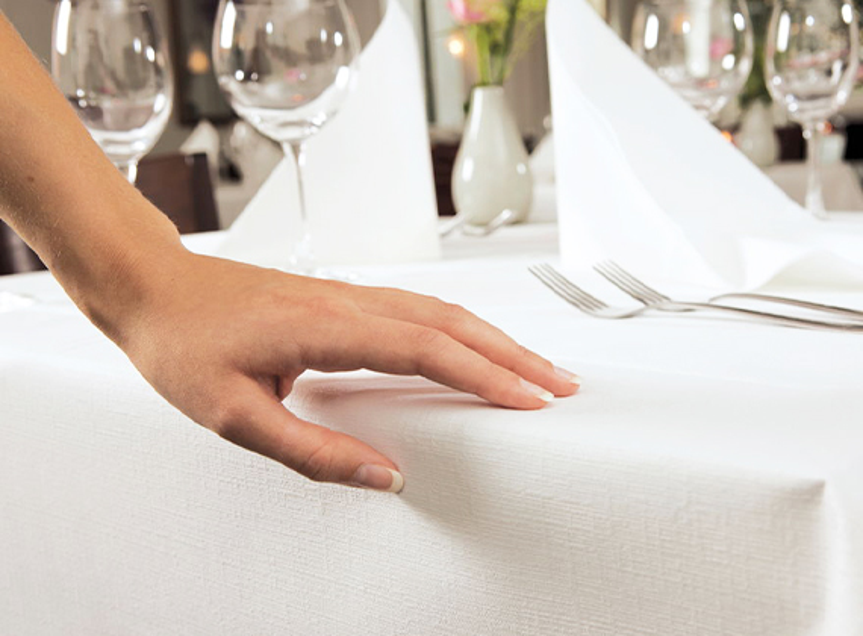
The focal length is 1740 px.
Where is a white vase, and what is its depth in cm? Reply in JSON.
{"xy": [491, 162], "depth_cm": 184.0}
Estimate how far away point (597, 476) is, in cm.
87.3
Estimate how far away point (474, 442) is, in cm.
91.9
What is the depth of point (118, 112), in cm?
150.5
